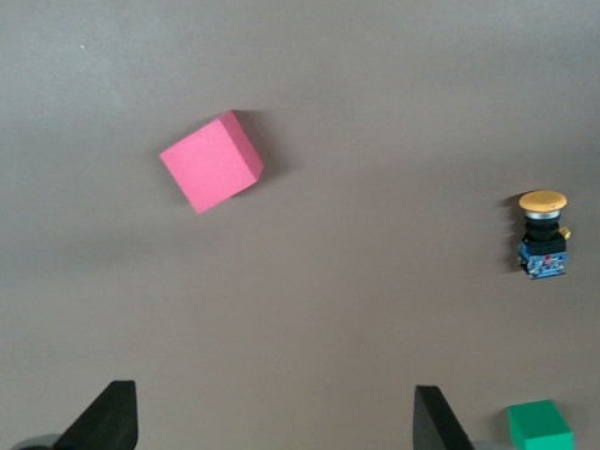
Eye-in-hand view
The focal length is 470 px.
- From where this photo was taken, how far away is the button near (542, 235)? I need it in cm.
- 42.8cm
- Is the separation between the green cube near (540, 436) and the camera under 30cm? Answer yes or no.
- No
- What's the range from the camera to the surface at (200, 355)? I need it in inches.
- 20.5in
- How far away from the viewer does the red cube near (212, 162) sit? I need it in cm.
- 38.5cm
